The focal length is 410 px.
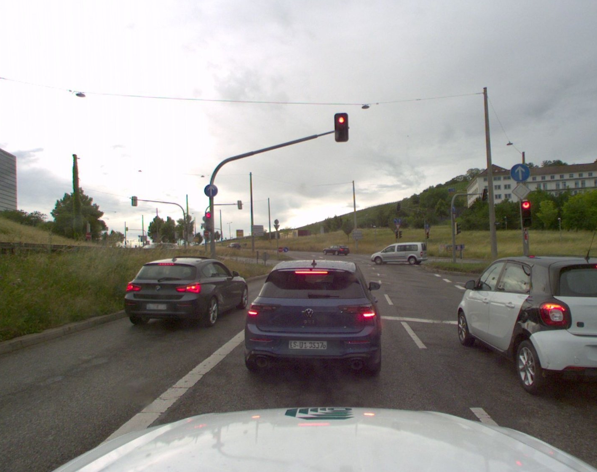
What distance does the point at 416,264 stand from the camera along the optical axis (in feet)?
107

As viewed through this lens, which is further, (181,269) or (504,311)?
(181,269)

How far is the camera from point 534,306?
14.3ft

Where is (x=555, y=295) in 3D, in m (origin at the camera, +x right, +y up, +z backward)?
(2.79, -0.63, -4.29)

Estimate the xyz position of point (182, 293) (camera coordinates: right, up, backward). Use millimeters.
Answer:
(-2269, -1122, -8112)

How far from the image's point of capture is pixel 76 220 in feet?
153

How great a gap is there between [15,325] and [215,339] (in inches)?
131

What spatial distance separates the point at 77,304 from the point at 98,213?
72.6 metres

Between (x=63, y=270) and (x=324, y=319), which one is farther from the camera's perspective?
(x=63, y=270)

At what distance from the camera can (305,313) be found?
15.8 feet

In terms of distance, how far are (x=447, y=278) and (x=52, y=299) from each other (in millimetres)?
18663

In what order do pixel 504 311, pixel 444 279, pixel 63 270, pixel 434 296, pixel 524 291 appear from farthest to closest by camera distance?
pixel 444 279, pixel 434 296, pixel 63 270, pixel 504 311, pixel 524 291

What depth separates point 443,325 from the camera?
8.57m

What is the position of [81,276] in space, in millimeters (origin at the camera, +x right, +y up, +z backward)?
(-5270, -991, -10136)

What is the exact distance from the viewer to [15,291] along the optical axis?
301 inches

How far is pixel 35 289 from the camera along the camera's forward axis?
8471mm

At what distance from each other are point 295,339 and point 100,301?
6665 mm

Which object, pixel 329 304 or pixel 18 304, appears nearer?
pixel 329 304

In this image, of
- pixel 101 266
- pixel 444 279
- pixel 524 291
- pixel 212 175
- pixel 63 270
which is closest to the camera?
pixel 524 291

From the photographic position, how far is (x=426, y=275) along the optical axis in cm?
2334

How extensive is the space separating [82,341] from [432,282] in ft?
53.2

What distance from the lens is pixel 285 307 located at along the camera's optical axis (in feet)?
15.7

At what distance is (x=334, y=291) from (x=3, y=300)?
210 inches
